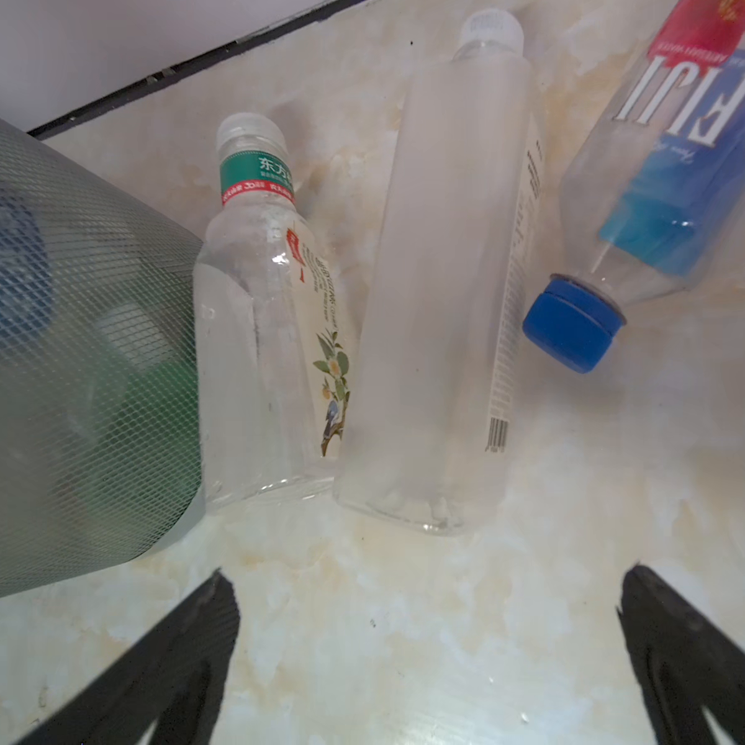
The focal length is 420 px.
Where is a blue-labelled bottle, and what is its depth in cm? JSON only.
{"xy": [724, 86], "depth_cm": 12.6}
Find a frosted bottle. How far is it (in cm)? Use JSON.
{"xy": [277, 345], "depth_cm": 18.5}
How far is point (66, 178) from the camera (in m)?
0.192
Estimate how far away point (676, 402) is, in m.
0.161
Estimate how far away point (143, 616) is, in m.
0.261
